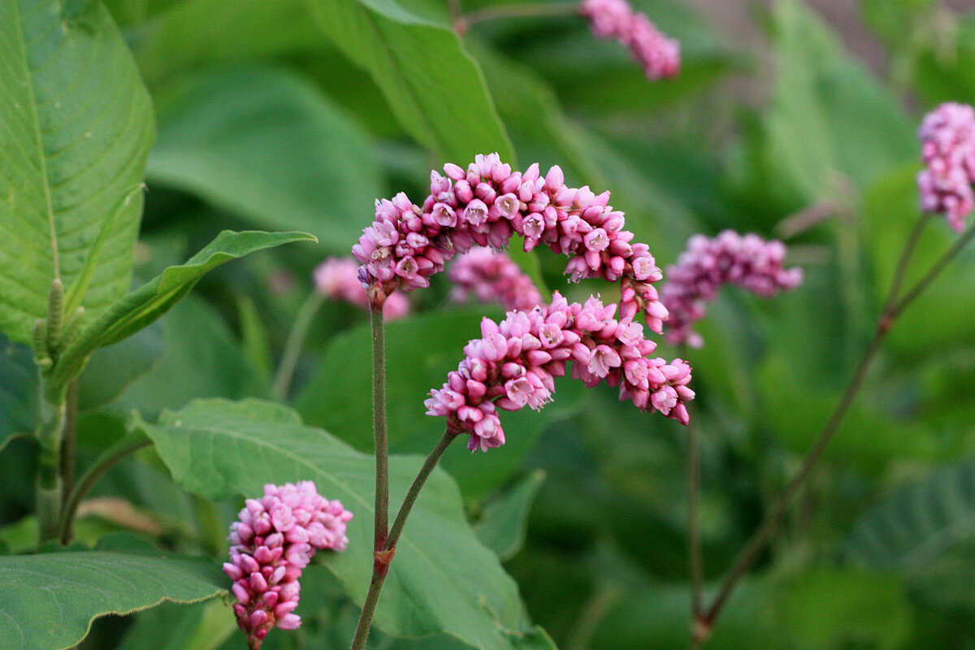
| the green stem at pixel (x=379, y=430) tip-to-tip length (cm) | 4.2 |
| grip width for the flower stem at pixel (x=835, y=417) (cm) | 0.3 |
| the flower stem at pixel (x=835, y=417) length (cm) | 12.2 |
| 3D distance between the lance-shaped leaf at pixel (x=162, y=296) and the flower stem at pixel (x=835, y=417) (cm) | 18.4 |
